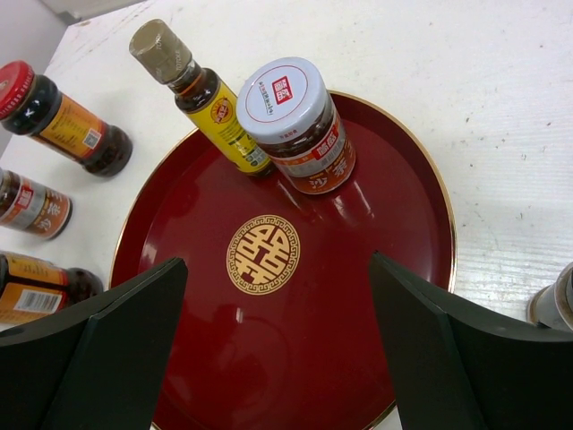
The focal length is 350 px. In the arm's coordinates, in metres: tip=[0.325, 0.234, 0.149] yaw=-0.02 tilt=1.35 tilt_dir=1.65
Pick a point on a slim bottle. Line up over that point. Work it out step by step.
Slim bottle: at (203, 98)
Spot straight below the gripper: (355, 315)
Gap right in the picture ≈ -0.062 m
Gap up in the picture ≈ 0.134 m
Picture right, in the arm's axes = (cos(yaw), sin(yaw)) = (cos(-0.02), sin(-0.02)) = (1.000, -0.020)
Picture up, in the arm's axes = (-sin(yaw), cos(yaw)) = (0.020, 1.000)
Move = gap right · picture right + gap up · picture up = -0.062 · (1.000, -0.020) + 0.134 · (0.020, 1.000) = (-0.059, 0.135) m
New position = tip + move = (0.325, 0.234) + (-0.059, 0.135) = (0.266, 0.369) m
Distance to move = √((-0.059)² + 0.135²) = 0.147 m
Lined up to begin with (within 0.02 m)? 0.147 ≥ 0.02, so no
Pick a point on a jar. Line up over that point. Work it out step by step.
Jar: at (285, 105)
Spot straight below the gripper: (355, 315)
Gap right in the picture ≈ -0.006 m
Gap up in the picture ≈ 0.113 m
Picture right, in the arm's axes = (cos(yaw), sin(yaw)) = (cos(-0.02), sin(-0.02)) = (1.000, -0.020)
Picture up, in the arm's axes = (-sin(yaw), cos(yaw)) = (0.020, 1.000)
Move = gap right · picture right + gap up · picture up = -0.006 · (1.000, -0.020) + 0.113 · (0.020, 1.000) = (-0.004, 0.113) m
New position = tip + move = (0.325, 0.234) + (-0.004, 0.113) = (0.321, 0.347) m
Distance to move = √((-0.004)² + 0.113²) = 0.113 m
Lined up to begin with (within 0.02 m)? 0.113 ≥ 0.02, so no
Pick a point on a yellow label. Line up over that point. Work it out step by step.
Yellow label: at (216, 120)
Spot straight below the gripper: (355, 315)
Gap right in the picture ≈ -0.065 m
Gap up in the picture ≈ 0.130 m
Picture right, in the arm's axes = (cos(yaw), sin(yaw)) = (cos(-0.02), sin(-0.02)) = (1.000, -0.020)
Picture up, in the arm's axes = (-sin(yaw), cos(yaw)) = (0.020, 1.000)
Move = gap right · picture right + gap up · picture up = -0.065 · (1.000, -0.020) + 0.130 · (0.020, 1.000) = (-0.062, 0.131) m
New position = tip + move = (0.325, 0.234) + (-0.062, 0.131) = (0.263, 0.365) m
Distance to move = √((-0.062)² + 0.131²) = 0.145 m
Lined up to begin with (within 0.02 m)? 0.145 ≥ 0.02, so no
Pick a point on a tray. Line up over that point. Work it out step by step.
Tray: at (277, 349)
Spot straight below the gripper: (355, 315)
Gap right in the picture ≈ -0.063 m
Gap up in the picture ≈ -0.019 m
Picture right, in the arm's axes = (cos(yaw), sin(yaw)) = (cos(-0.02), sin(-0.02)) = (1.000, -0.020)
Picture up, in the arm's axes = (-sin(yaw), cos(yaw)) = (0.020, 1.000)
Move = gap right · picture right + gap up · picture up = -0.063 · (1.000, -0.020) + (-0.019) · (0.020, 1.000) = (-0.063, -0.018) m
New position = tip + move = (0.325, 0.234) + (-0.063, -0.018) = (0.262, 0.216) m
Distance to move = √((-0.063)² + (-0.018)²) = 0.066 m
Lined up to begin with (within 0.02 m)? 0.066 ≥ 0.02, so no
